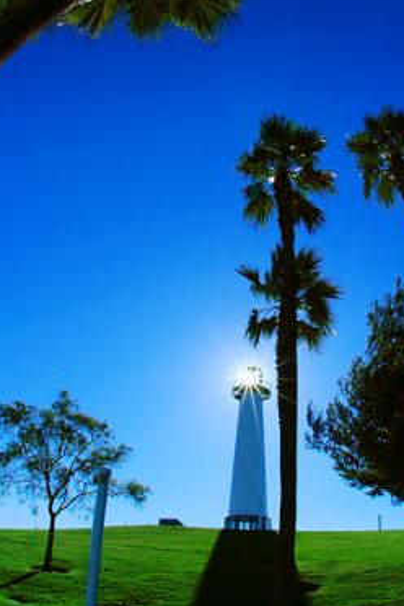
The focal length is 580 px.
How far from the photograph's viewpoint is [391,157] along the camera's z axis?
16.2 m

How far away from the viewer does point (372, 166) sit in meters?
16.7

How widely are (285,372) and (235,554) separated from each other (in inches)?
602

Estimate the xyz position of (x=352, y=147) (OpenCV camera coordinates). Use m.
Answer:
(4.46, -4.59, 16.75)

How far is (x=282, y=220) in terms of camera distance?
13.1 metres

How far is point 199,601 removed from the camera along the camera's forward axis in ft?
52.0

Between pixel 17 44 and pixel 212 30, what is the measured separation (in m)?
3.93

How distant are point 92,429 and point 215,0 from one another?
16322 mm

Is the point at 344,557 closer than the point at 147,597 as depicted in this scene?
No

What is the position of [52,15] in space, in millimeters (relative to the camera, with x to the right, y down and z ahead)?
(-1763, -3437, 7094)

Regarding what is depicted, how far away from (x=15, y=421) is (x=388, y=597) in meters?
13.7

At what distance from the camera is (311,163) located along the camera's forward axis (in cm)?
1414

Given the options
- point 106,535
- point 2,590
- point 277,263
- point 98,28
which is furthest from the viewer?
point 106,535

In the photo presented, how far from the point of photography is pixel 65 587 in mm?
17296

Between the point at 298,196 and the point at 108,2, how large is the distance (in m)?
6.43

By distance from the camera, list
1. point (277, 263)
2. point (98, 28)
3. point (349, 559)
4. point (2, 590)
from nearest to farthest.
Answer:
point (98, 28)
point (277, 263)
point (2, 590)
point (349, 559)

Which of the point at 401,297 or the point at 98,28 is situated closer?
the point at 98,28

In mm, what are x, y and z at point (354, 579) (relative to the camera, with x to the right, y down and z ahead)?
(4729, 8544, 17520)

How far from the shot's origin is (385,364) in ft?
54.2

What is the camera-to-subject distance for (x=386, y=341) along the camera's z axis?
1679 centimetres

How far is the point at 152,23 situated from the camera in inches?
373

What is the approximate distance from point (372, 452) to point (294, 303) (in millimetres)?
6938
